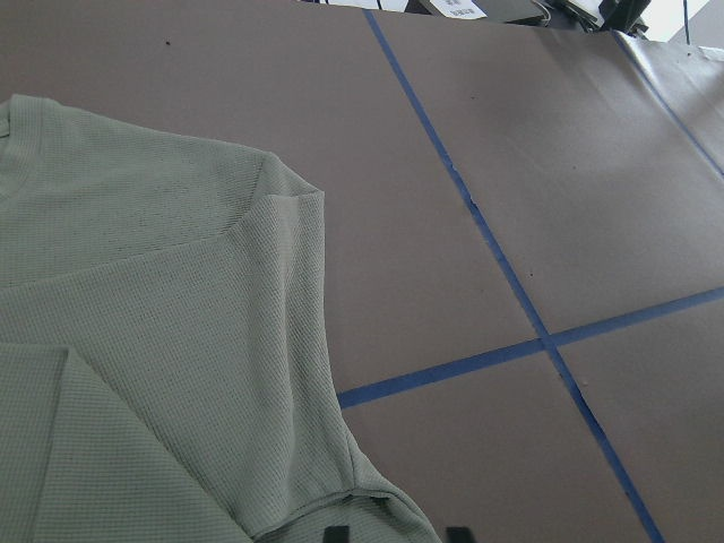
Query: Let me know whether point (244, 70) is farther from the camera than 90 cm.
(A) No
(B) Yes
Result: A
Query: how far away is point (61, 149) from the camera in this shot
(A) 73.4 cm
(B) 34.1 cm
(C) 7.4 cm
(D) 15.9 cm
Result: B
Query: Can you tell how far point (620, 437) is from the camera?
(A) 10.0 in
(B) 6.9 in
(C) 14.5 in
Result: C
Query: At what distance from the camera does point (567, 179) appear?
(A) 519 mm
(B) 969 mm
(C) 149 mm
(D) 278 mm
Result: A
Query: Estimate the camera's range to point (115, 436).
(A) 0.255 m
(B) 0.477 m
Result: A
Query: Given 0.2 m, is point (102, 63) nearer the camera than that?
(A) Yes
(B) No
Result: B
